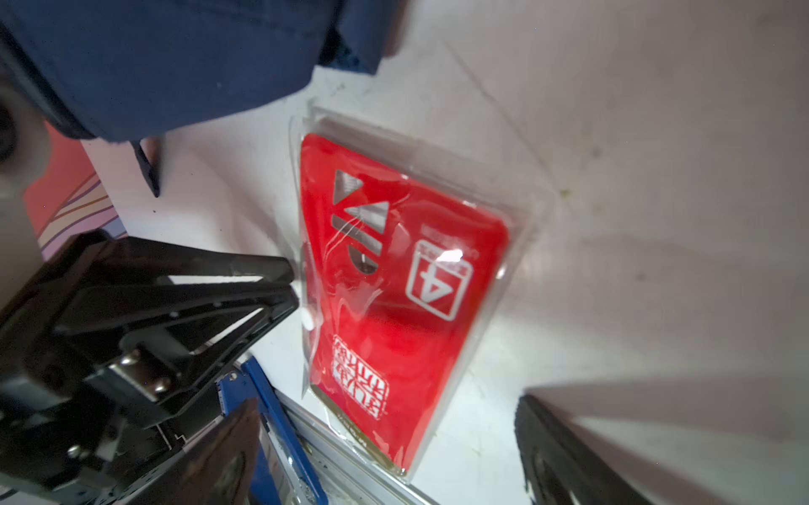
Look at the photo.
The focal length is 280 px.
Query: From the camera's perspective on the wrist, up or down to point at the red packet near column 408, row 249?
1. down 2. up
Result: 2
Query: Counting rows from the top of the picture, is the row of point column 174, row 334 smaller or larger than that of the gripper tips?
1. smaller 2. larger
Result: 1
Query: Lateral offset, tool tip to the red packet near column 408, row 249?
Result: 4 mm right
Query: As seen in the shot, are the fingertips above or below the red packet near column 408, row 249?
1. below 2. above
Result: 1
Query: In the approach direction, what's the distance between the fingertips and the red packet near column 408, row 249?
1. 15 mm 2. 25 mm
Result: 2
